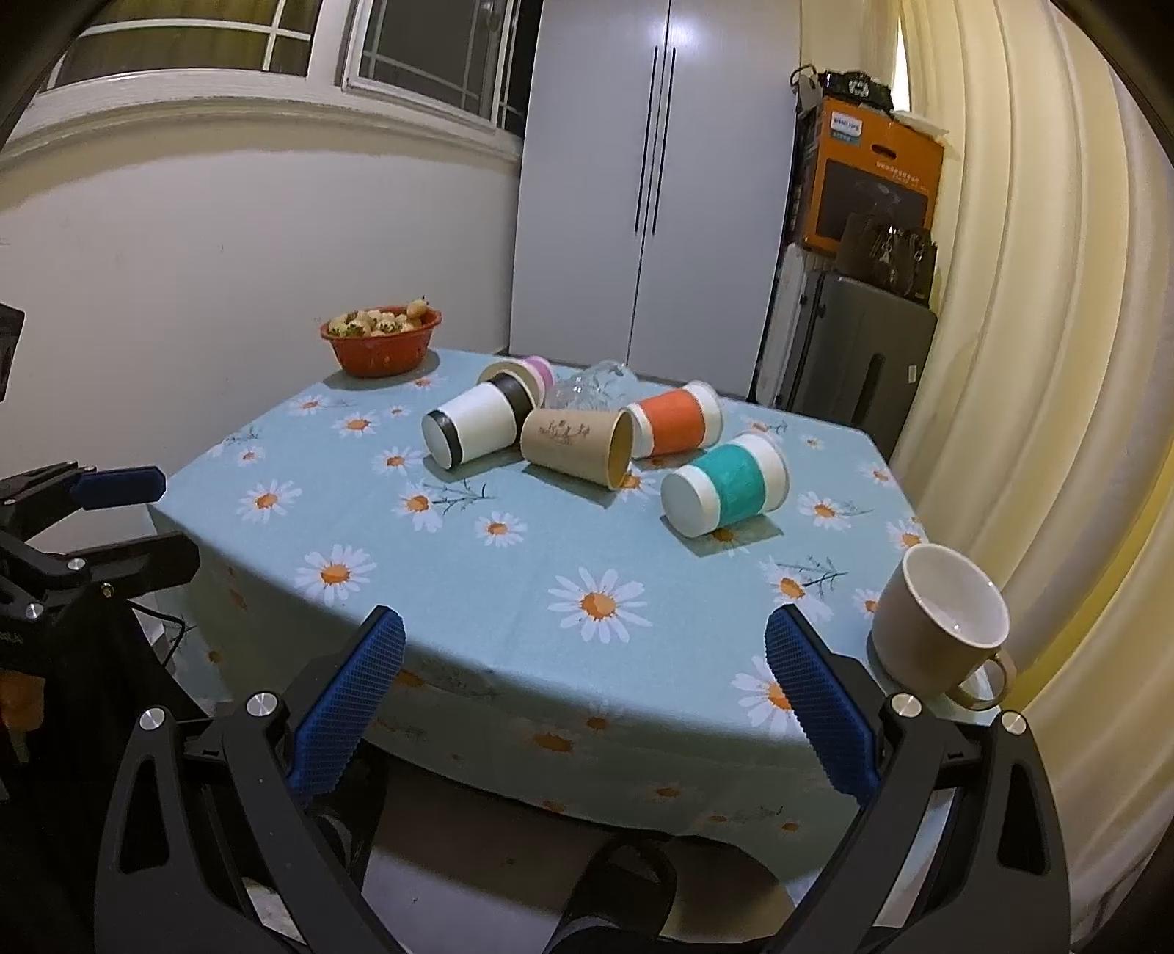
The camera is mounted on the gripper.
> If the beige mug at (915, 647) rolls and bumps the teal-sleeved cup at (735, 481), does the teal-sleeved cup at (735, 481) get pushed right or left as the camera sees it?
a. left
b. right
a
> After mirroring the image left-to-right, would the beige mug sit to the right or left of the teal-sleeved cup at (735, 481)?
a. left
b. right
a
